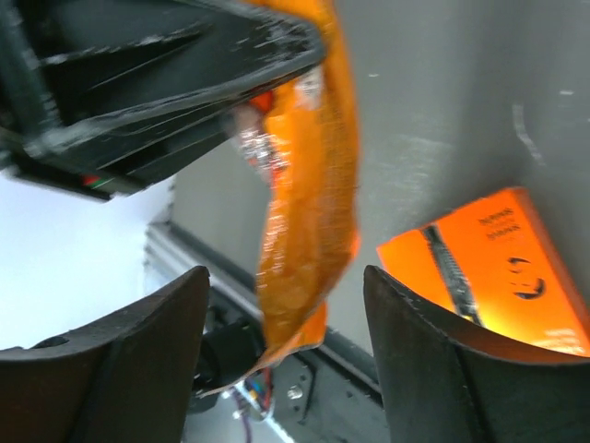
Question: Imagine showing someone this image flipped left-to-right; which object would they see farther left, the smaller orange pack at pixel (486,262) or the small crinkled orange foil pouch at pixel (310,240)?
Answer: the smaller orange pack

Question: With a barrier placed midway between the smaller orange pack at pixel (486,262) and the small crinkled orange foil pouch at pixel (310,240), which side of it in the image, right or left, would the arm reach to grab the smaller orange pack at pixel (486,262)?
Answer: right

